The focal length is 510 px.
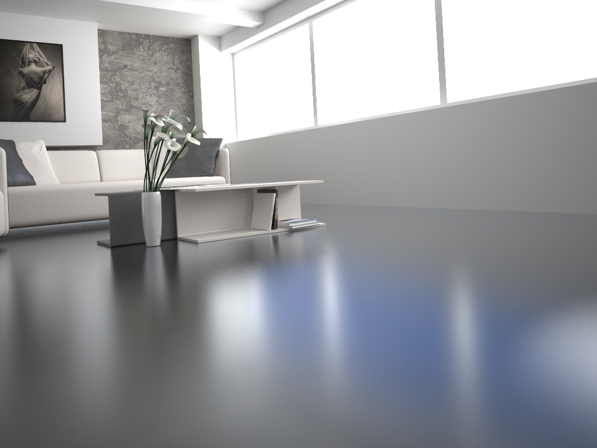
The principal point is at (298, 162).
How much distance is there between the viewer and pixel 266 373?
3.25 ft

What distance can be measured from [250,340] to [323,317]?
9.2 inches

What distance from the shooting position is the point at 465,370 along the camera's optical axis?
0.96m

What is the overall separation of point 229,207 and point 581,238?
2063 mm

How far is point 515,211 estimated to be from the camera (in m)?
3.86

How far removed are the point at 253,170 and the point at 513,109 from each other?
3.99 m

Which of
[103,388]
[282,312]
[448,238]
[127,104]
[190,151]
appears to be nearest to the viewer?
[103,388]

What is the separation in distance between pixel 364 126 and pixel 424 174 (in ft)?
3.01

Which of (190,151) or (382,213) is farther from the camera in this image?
(190,151)

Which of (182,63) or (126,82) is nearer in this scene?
(126,82)

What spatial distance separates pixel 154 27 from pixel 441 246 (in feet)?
19.5

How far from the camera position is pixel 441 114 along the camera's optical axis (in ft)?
14.5

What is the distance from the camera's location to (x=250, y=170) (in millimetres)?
7206

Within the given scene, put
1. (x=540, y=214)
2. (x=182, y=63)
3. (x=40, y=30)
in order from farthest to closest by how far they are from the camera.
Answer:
(x=182, y=63)
(x=40, y=30)
(x=540, y=214)

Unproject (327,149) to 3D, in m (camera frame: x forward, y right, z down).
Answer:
(5.75, 0.33, -0.15)

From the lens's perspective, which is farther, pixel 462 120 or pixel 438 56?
pixel 438 56

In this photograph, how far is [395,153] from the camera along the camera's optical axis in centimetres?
489

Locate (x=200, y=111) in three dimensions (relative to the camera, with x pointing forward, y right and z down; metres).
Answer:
(7.68, -1.46, -0.77)

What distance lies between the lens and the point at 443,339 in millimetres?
1129

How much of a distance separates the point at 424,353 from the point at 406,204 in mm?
3818

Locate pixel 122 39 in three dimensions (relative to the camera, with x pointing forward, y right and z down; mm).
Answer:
(7298, -2499, -1748)

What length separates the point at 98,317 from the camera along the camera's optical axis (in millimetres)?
1471

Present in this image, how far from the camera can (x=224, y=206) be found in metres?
3.41
